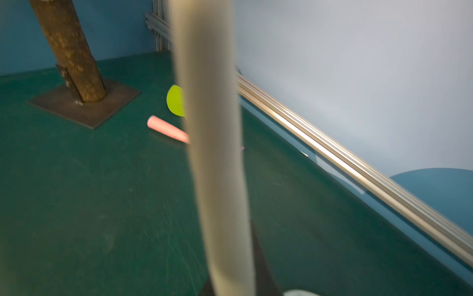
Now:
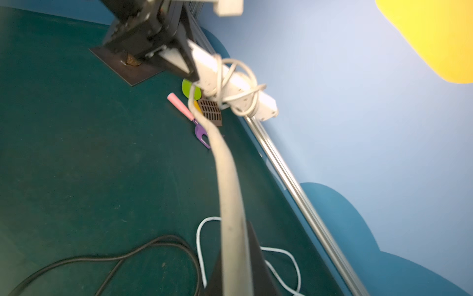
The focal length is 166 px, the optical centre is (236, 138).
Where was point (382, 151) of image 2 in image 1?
out of view
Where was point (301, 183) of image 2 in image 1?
[393, 177]
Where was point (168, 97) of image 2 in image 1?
[149, 123]
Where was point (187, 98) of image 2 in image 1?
[178, 115]
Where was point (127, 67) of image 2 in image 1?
[85, 107]
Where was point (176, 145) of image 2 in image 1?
[173, 190]
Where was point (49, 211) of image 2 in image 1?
out of view
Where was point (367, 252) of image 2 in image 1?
out of view
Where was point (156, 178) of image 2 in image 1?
[148, 268]
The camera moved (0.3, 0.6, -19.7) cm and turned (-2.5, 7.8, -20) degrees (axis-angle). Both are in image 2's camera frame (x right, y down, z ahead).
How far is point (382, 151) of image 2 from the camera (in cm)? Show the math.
Match in image 1: out of view, so can't triangulate
Depth: about 42.1 cm
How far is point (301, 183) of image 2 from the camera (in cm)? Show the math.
Match in image 1: (393, 177)
Lens distortion: small
Without the rotation = (393, 177) rotated by (2.5, -7.8, 20) degrees = (335, 208)
Disparity in x = 335 - 301 = 34 px
Pixels from centre = 335 - 236 = 99 px
Depth = (focal length * move right - pixels from centre * move ahead) / disparity = (166 * 0.3 - 99 * (-19.7)) / 34 = (49.8 - (-1950.3)) / 34 = 2000.1 / 34 = 58.8 cm
